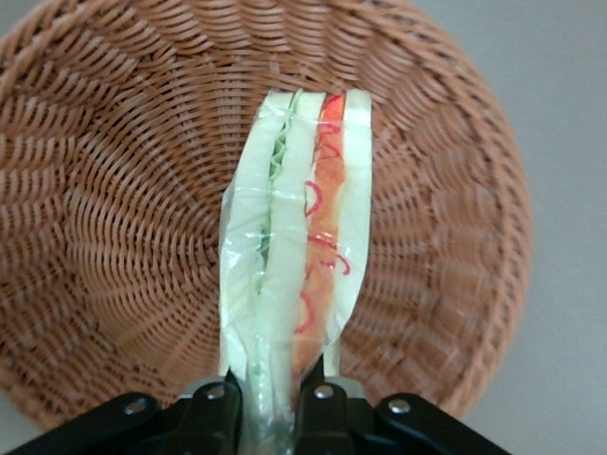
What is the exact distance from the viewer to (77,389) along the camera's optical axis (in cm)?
26.4

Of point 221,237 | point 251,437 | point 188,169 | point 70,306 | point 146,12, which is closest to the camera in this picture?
point 251,437

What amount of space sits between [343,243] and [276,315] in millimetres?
32

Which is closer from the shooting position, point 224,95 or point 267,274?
point 267,274

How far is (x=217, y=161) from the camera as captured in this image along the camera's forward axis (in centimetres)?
25.3

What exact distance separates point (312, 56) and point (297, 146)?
9.3 centimetres

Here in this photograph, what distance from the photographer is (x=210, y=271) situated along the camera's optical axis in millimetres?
269

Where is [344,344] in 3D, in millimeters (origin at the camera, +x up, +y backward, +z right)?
(-71, -274, 25)

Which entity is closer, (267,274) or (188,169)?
(267,274)

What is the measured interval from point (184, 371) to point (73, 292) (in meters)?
0.083

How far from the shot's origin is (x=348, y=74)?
0.233 metres

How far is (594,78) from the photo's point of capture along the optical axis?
24.3cm

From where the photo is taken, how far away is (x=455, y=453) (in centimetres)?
9.4

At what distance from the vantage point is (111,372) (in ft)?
0.913

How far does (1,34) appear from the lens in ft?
0.825

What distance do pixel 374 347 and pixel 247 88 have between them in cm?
17.0

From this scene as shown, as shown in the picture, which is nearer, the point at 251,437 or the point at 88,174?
the point at 251,437

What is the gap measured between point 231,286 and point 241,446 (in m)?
0.046

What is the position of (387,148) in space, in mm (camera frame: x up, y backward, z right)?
(44, -246, 46)

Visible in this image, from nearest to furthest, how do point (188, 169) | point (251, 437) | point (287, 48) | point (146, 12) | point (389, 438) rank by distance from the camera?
point (389, 438) < point (251, 437) < point (146, 12) < point (287, 48) < point (188, 169)

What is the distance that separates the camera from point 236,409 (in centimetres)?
11.5

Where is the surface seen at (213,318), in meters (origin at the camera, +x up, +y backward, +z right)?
(-0.056, -0.278, -0.055)

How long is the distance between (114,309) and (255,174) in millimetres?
169
